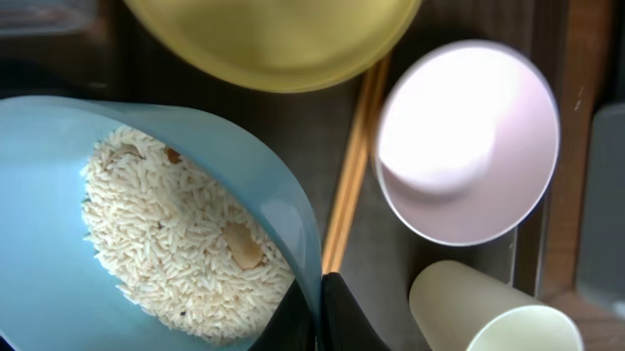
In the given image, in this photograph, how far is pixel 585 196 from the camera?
0.264 m

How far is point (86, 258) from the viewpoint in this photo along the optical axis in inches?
4.69

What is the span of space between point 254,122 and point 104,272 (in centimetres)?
12.2

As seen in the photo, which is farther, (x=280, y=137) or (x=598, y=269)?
(x=598, y=269)

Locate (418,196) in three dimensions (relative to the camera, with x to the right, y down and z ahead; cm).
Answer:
(7.7, 1.5, 23.7)

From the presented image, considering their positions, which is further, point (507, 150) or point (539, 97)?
point (507, 150)

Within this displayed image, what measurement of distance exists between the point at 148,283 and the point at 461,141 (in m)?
0.218

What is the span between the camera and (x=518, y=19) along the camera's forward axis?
22.9 cm

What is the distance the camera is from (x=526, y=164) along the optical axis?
21.0 centimetres

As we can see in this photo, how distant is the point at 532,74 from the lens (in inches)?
7.27

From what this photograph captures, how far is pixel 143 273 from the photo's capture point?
0.125 metres

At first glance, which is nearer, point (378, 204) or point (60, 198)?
point (60, 198)

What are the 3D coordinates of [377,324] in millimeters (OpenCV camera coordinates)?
(49, 117, 249)

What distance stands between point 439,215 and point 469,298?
0.191 ft

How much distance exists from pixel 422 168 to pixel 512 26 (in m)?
0.122

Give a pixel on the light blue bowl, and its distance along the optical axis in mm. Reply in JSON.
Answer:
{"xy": [59, 196], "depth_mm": 112}

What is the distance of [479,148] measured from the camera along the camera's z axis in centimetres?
23.7

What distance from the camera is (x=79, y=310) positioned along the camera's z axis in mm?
114
